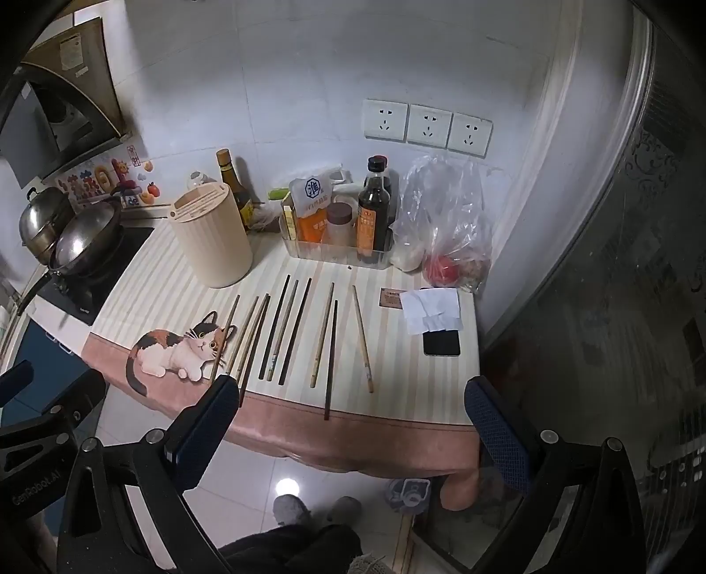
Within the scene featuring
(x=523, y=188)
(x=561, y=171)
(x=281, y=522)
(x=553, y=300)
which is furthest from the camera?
(x=281, y=522)

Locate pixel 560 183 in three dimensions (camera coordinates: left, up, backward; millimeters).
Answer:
(-369, 204, -345)

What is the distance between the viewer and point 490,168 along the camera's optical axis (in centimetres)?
50.7

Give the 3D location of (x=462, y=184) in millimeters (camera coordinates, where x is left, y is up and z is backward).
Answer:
(-216, 224, -468)

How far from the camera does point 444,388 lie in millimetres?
459

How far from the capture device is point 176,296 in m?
0.57

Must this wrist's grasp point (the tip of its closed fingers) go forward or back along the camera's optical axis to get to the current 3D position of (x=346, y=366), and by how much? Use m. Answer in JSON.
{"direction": "forward", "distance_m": 0.356}

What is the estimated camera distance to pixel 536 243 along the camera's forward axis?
464 mm

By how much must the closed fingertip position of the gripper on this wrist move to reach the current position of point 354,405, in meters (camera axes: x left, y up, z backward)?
(-0.003, -0.145, -0.314)

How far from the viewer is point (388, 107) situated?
17.45 inches

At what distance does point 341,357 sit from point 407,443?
0.20 meters

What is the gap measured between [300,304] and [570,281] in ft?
1.88

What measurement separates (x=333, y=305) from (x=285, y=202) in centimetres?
24.0

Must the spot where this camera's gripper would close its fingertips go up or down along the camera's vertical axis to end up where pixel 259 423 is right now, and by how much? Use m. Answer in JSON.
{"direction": "down", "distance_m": 0.178}

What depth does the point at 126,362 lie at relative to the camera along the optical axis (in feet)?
1.51

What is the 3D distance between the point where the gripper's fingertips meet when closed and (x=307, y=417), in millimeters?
350

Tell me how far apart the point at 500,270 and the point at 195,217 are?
2.154 ft

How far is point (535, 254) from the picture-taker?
484 mm

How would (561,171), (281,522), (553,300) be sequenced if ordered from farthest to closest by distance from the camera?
(281,522) > (553,300) > (561,171)

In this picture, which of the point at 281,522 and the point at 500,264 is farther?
the point at 281,522

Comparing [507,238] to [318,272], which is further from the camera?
[318,272]

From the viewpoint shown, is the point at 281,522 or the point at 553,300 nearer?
the point at 553,300

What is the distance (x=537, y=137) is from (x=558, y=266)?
10.17 inches

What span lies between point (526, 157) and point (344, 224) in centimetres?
40.0

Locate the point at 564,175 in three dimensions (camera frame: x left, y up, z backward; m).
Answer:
(-0.369, 0.215, -0.329)

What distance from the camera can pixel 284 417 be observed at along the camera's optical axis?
0.43m

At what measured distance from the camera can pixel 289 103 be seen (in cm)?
45.9
